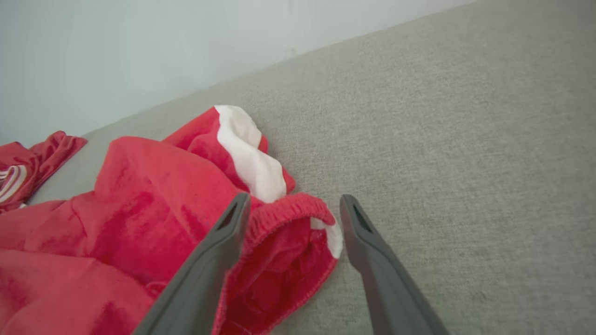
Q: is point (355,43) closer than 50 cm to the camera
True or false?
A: True
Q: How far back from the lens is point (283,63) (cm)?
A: Somewhere near 30.9 cm.
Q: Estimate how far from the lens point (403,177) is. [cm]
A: 14.6 cm from the camera.
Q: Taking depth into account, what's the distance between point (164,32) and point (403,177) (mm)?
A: Just about 654 mm.
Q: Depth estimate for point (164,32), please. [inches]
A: Looks like 20.9 in.
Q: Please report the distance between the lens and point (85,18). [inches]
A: Roughly 20.1 in from the viewpoint.
